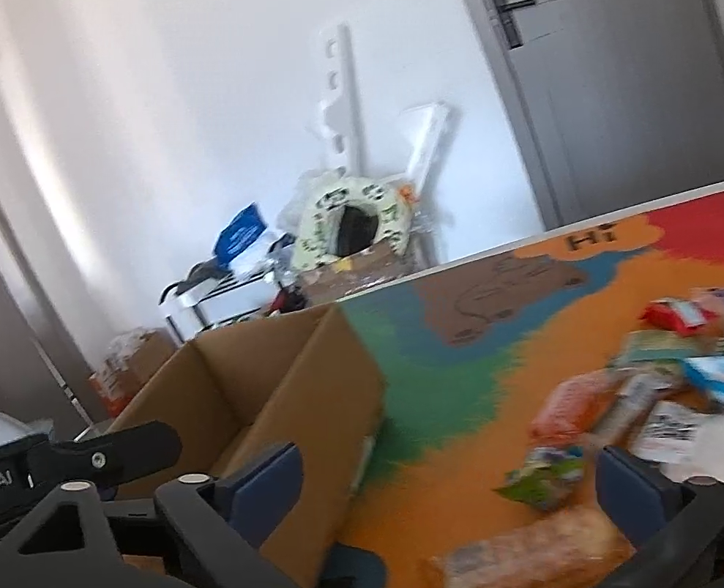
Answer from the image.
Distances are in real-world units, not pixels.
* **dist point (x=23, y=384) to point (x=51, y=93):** 1.43 meters
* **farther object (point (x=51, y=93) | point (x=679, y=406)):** point (x=51, y=93)
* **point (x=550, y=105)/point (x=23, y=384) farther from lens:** point (x=23, y=384)
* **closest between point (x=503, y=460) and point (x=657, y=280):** point (x=503, y=460)
